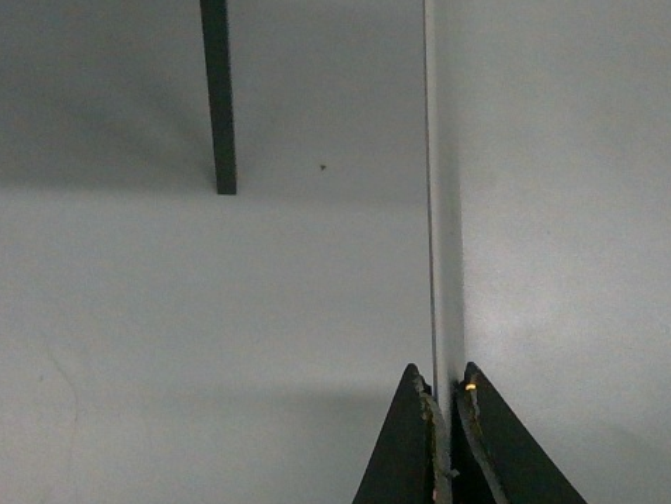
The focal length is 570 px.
What distance separates pixel (528, 316) from the camera?
=> 4.3 in
Of pixel (564, 135) and pixel (92, 477), which lies nearer to the camera?
=> pixel (564, 135)
I'd like the distance from the camera to pixel (602, 73).
=> 5.1 in
Between pixel (478, 390) and pixel (602, 73), how far is it?
=> 3.4 in
